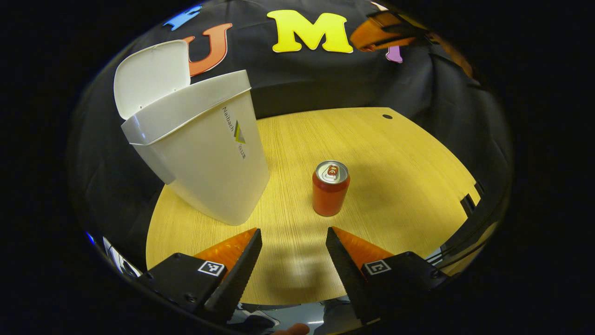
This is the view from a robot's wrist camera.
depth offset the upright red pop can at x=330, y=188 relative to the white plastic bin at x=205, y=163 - 0.050 metres
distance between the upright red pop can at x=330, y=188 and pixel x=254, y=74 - 0.546 metres
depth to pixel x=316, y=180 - 0.219 metres
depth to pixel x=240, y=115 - 0.202 metres
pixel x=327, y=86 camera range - 0.535 metres
